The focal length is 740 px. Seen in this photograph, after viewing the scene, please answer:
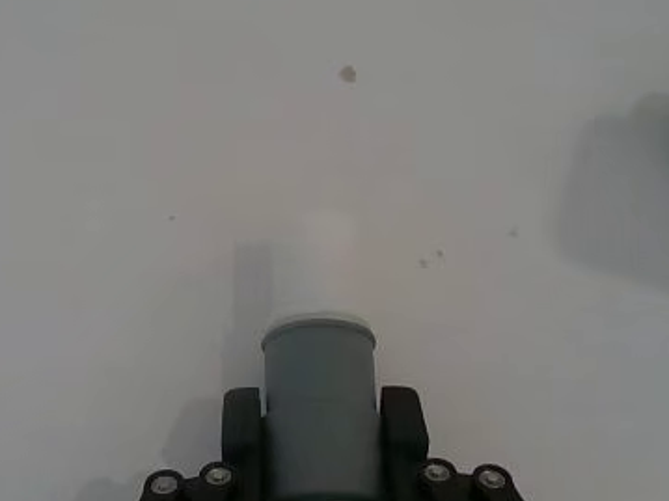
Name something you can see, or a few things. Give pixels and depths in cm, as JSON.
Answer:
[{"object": "grey collar", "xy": [315, 379], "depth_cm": 15.8}]

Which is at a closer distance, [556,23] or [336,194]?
[336,194]

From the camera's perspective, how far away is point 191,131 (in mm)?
209

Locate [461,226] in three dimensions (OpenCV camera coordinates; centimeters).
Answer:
(3.5, -0.6, 20.6)

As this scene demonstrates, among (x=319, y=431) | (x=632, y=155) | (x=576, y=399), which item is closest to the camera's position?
(x=319, y=431)

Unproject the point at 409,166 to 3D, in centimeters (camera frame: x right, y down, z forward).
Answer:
(2.1, -2.3, 21.3)

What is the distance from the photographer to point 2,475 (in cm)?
15.7

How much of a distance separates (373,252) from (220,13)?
0.093 meters

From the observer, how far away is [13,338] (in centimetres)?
17.3

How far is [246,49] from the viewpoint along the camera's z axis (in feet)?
0.745

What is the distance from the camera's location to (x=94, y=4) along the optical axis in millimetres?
228

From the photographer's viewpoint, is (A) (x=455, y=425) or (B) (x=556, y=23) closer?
(A) (x=455, y=425)

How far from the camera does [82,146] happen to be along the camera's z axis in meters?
0.202

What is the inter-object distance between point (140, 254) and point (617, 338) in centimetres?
12.7

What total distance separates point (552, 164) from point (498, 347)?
0.207 feet

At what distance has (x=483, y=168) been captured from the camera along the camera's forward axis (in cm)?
21.7

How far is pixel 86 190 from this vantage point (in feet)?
0.641

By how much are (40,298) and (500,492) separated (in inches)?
4.64
